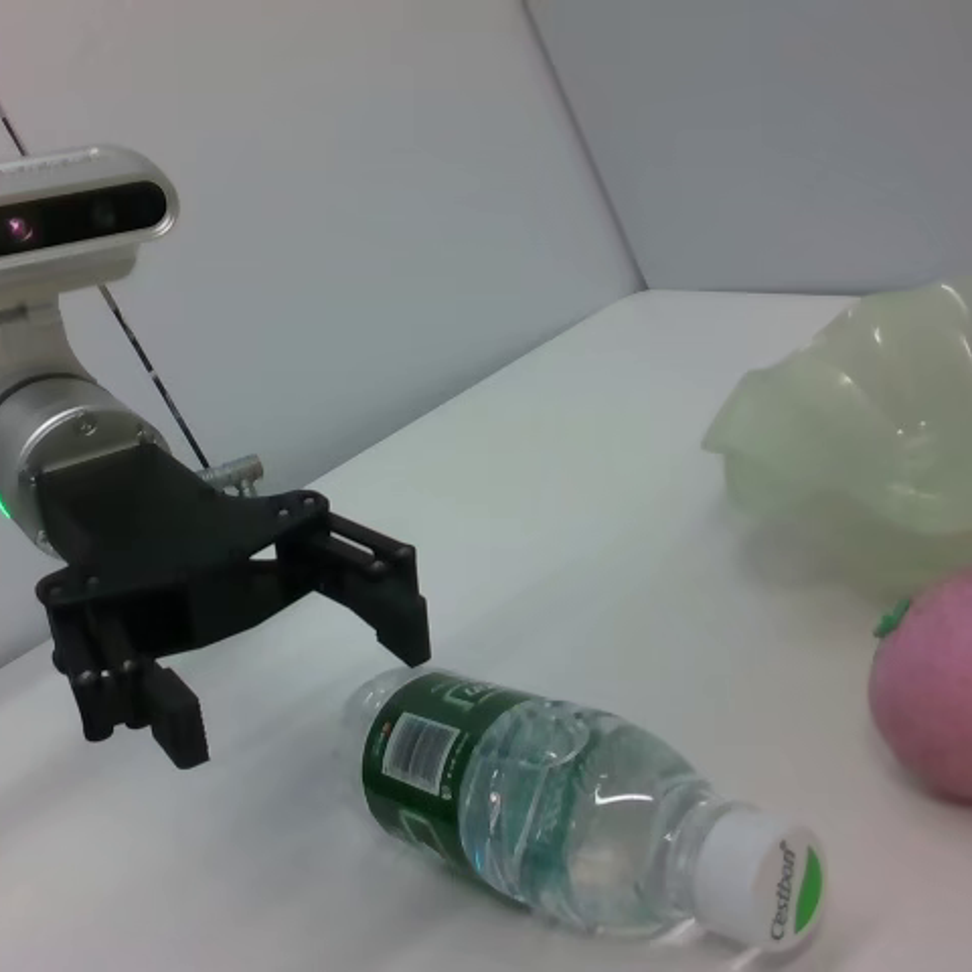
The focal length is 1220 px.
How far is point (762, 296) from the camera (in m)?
0.793
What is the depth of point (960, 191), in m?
0.608
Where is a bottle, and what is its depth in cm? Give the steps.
Location: (553, 798)
Opposite edges: (541, 915), (623, 719)
Size in pixels = √((623 − 541)² + (915 − 719)²) = 212 px
True size ≈ 6.0 cm
Distance = focal length × true size ÷ size in pixels = 1220 × 6.0 ÷ 212 = 34.5 cm
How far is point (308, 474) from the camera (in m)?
0.913
